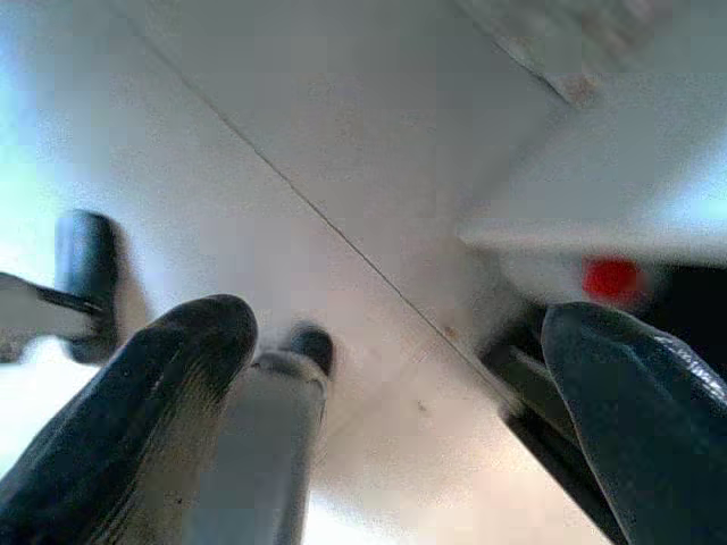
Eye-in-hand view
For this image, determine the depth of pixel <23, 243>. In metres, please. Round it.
About 0.60 metres.

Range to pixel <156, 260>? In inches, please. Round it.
It's 24 inches away.

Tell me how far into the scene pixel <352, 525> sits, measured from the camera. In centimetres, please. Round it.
I'd say 64 centimetres.

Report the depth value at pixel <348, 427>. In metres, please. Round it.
Roughly 0.64 metres from the viewpoint.

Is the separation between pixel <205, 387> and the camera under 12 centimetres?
Yes.

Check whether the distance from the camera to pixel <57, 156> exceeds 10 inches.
Yes.

